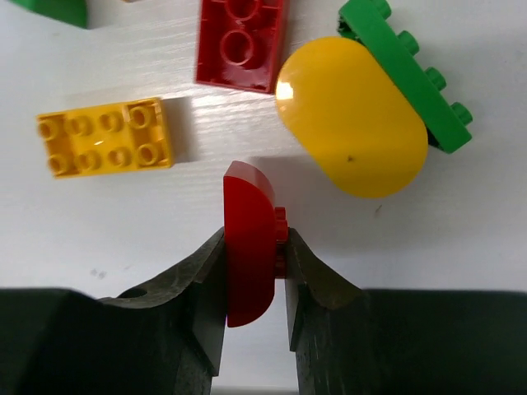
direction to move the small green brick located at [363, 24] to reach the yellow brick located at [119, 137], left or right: left
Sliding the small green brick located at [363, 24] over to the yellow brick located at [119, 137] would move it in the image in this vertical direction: down.
